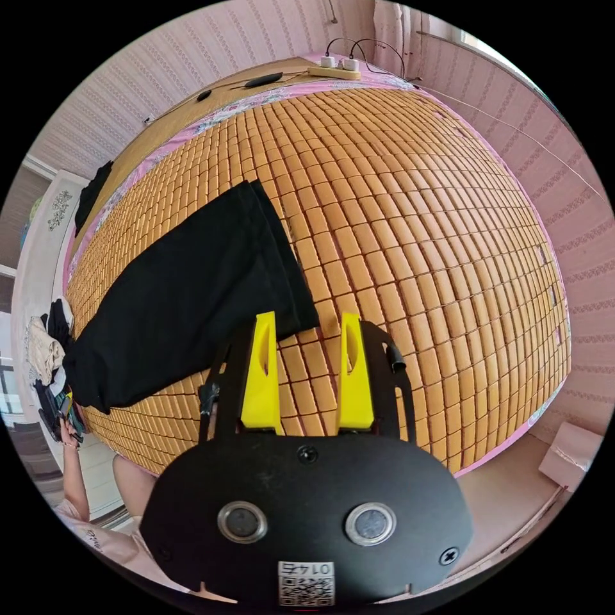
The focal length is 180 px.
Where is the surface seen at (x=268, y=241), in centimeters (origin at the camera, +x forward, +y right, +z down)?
(22.8, -5.5, -9.8)

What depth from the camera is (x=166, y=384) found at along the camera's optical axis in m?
0.234

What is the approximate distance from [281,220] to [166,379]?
1.021ft

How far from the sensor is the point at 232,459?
41mm

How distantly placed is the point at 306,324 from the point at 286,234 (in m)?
0.123

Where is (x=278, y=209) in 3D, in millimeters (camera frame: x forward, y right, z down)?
(242, -46, -159)

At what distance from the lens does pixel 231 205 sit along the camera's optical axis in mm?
247

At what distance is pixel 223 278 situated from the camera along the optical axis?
229mm

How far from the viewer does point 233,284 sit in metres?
0.226

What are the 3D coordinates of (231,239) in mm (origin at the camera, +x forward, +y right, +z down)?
(235, -113, -109)

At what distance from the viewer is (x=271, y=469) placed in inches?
1.57

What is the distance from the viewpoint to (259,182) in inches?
9.83

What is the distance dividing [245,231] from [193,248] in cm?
9.4

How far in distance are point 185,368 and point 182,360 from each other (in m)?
0.012

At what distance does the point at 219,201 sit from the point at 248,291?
187 mm

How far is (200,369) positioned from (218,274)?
13.8 cm

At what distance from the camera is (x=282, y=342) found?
218 mm

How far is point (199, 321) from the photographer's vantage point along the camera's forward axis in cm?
22.7
